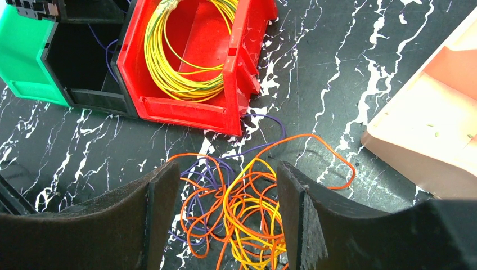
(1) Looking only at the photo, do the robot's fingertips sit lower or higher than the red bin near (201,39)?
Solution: lower
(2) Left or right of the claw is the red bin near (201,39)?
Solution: left
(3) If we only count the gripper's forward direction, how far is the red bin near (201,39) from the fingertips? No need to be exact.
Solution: 20 centimetres
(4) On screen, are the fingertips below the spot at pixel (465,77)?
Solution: yes
